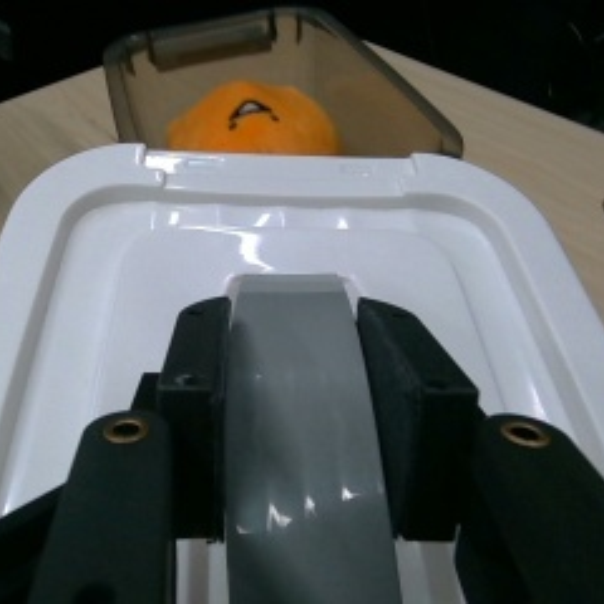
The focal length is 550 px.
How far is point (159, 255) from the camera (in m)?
0.17
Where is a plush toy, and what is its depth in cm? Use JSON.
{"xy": [255, 117], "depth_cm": 36.2}
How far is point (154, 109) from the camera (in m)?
0.42
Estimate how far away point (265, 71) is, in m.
0.43
